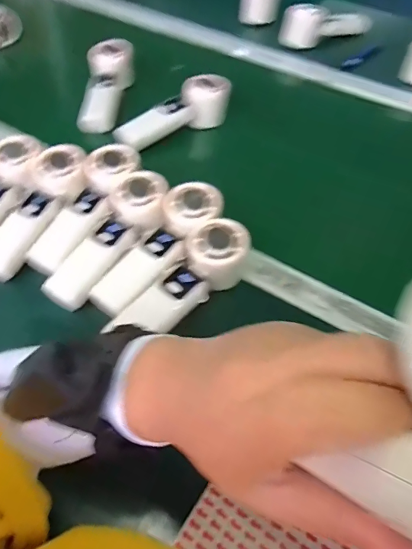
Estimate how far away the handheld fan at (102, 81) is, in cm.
64.0
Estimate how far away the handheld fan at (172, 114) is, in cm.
58.8
